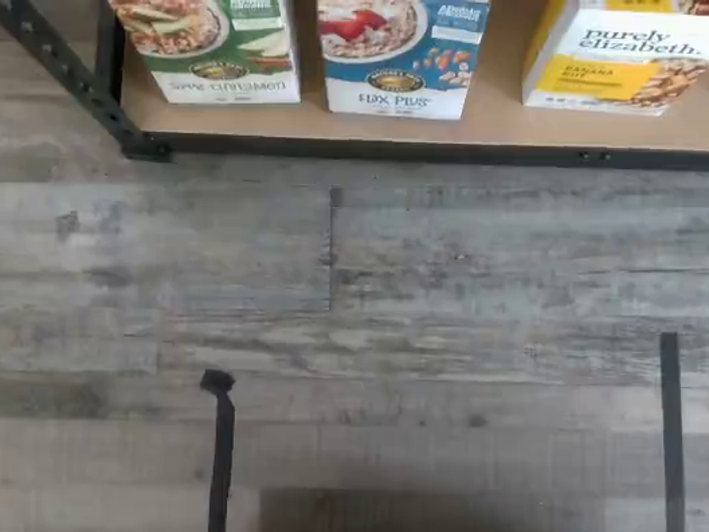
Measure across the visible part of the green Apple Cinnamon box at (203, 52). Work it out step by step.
True size: about 12.7 cm
Endpoints: (138, 52), (296, 52)
Apparent size = 296 - 138 = 158 px
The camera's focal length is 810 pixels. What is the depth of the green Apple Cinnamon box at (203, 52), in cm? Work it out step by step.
Depth = focal length * true size / apparent size = 810 * 12.7 / 158 = 65.1 cm
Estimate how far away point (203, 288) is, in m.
0.85
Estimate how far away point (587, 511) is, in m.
0.82
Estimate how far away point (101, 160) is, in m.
0.86
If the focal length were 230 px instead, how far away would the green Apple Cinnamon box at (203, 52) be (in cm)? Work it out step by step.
Depth = focal length * true size / apparent size = 230 * 12.7 / 158 = 18.5 cm
